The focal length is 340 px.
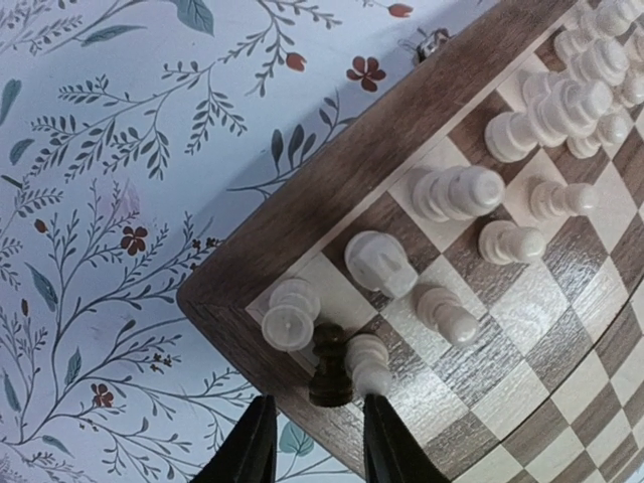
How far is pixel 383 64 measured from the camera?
13.7 centimetres

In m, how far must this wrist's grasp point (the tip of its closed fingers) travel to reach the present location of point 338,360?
0.019

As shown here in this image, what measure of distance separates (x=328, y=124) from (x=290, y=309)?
0.084 m

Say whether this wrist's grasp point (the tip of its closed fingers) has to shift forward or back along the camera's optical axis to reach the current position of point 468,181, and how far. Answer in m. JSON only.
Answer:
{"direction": "back", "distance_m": 0.017}

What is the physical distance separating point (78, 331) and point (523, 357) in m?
0.211

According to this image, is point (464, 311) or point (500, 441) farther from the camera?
point (500, 441)

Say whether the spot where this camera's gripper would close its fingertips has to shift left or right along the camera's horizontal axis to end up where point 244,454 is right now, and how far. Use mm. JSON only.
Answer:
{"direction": "left", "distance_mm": 17}

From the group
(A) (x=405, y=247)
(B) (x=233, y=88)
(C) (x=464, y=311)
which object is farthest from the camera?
(B) (x=233, y=88)

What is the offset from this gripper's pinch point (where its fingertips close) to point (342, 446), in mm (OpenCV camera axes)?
(9, 32, 26)

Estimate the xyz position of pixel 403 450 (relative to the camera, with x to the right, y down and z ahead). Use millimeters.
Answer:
(18, 47, 64)

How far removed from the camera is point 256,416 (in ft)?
0.262

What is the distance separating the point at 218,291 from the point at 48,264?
11.1cm

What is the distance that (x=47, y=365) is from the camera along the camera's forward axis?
146 millimetres

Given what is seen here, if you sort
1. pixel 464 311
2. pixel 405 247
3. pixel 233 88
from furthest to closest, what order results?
pixel 233 88
pixel 405 247
pixel 464 311

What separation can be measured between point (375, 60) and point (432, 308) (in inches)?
4.17

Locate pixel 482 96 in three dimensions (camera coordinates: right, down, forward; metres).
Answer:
(0.062, -0.053, 0.113)

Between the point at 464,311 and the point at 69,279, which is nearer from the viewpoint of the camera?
the point at 464,311

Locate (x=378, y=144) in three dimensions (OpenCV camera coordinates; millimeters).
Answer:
(21, -32, 114)

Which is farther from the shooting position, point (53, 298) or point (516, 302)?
point (53, 298)

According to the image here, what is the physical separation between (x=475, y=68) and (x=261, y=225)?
10.1 centimetres

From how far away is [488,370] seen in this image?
11.8cm

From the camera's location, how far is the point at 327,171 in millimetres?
115

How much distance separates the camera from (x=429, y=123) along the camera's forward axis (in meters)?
0.114

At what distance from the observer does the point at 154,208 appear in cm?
14.1

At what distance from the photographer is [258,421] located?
3.06 inches

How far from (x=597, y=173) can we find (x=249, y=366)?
0.165m

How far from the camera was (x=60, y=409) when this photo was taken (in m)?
0.148
